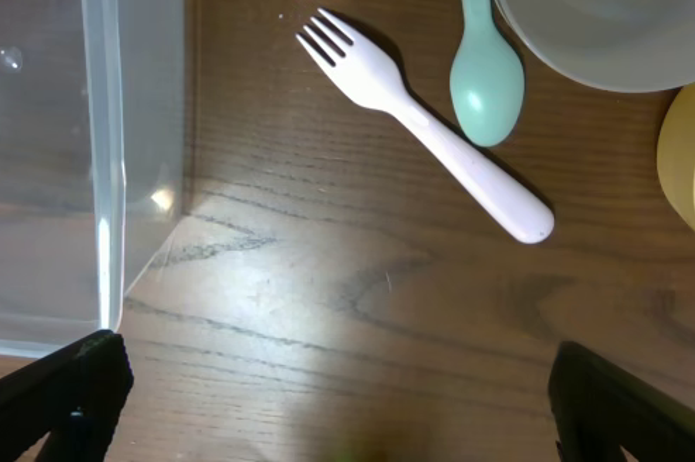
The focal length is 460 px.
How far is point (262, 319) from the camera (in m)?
0.264
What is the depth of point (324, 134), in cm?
22.8
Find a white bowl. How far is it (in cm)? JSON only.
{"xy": [632, 11], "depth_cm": 20.4}
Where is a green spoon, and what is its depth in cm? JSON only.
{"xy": [485, 52], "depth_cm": 20.6}
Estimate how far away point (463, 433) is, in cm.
28.4
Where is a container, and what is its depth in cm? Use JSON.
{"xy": [97, 138], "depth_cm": 23.4}
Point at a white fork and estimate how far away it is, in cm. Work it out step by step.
Position in the image: (429, 133)
Endpoints: (315, 27), (540, 240)
Apparent size = sqrt((540 - 315)^2 + (240 - 27)^2) = 310 px
True size ≈ 15.4 cm
Depth = focal length * true size / apparent size = 460 * 15.4 / 310 = 22.9 cm
